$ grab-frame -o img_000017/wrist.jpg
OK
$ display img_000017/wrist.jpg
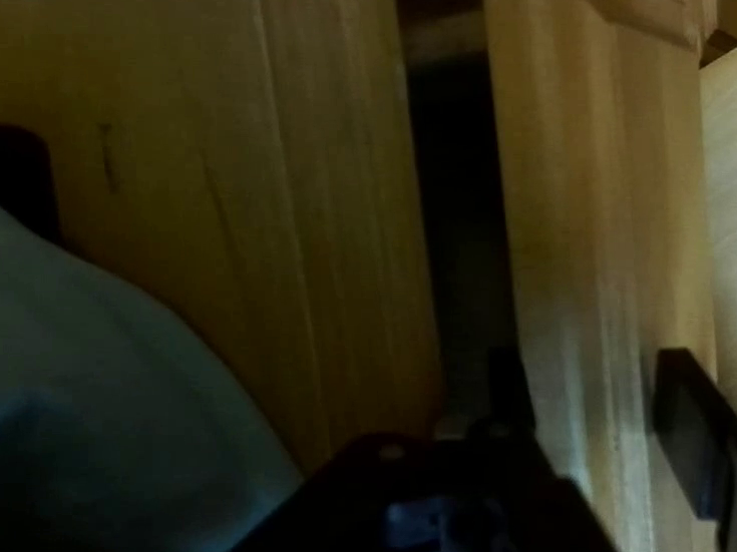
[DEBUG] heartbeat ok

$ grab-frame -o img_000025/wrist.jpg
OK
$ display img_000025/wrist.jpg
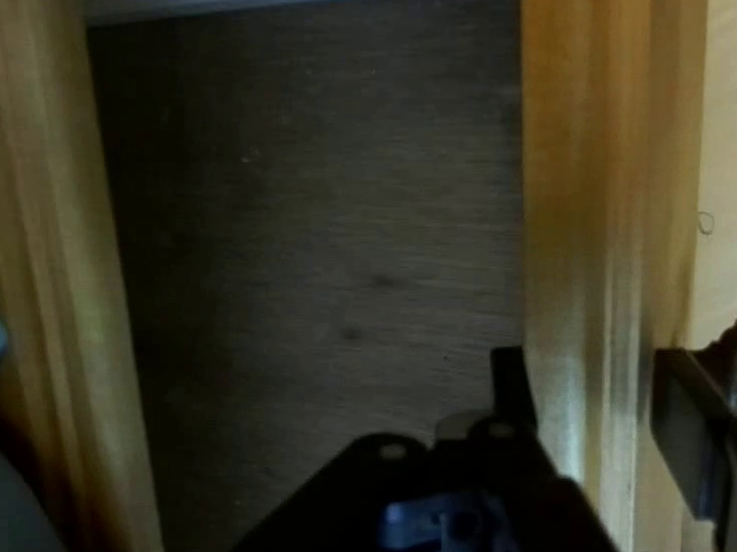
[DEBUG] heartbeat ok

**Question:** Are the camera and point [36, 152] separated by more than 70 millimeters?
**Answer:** yes

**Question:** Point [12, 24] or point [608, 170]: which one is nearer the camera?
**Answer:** point [608, 170]

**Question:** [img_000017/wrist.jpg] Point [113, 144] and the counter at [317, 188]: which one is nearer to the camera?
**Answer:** the counter at [317, 188]

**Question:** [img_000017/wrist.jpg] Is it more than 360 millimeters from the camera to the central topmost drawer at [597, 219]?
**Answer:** no

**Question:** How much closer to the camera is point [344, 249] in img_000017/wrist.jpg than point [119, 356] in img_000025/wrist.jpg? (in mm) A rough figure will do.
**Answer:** 56 millimeters

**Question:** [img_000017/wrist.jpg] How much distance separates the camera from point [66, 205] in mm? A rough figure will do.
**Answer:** 176 millimeters

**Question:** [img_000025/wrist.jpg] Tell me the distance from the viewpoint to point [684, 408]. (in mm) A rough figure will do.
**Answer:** 138 millimeters

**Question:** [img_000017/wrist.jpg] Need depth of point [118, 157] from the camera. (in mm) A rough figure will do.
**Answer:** 162 millimeters

